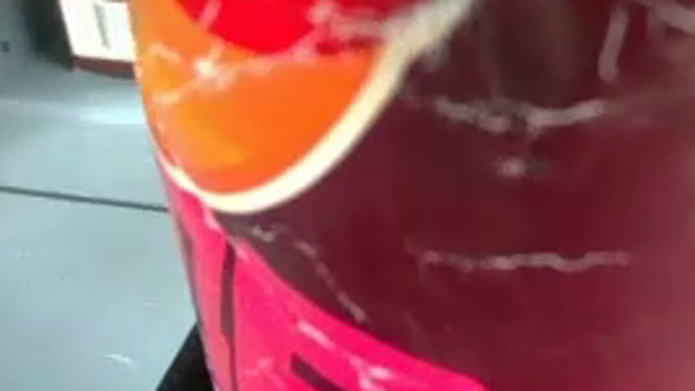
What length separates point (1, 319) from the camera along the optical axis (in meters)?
0.290

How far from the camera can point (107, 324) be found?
11.40 inches

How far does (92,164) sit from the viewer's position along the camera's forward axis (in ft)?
1.210

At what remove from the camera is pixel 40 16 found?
43.3 centimetres

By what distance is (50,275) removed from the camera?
309 mm

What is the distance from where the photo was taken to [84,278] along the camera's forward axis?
308 mm
